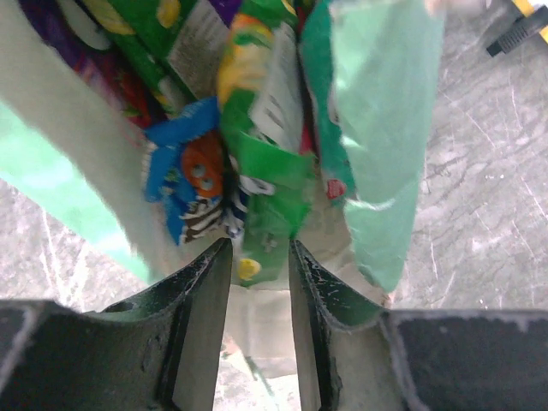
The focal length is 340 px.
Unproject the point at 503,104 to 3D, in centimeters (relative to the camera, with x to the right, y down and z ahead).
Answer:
(18.3, -8.3, 26.4)

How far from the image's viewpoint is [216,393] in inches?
12.47

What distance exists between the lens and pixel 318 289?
90 mm

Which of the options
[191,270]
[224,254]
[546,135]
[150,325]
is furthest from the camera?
[546,135]

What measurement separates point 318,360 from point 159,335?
0.106 feet

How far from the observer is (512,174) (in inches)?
10.46

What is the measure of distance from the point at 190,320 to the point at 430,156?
252mm

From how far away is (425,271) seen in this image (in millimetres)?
280

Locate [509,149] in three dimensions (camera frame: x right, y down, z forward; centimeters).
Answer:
(18.9, -4.7, 26.5)

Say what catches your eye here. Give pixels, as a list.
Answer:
- blue packet [187, 163]
- green packet [267, 201]

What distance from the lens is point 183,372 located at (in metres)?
0.080

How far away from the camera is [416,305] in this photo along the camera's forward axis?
28.3cm

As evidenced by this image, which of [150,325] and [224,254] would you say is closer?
[150,325]

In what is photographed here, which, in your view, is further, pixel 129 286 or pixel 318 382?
pixel 129 286

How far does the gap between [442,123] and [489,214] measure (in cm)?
8.3

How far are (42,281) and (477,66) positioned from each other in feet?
1.470

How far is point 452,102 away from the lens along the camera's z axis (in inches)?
10.61

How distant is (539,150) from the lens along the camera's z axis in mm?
262
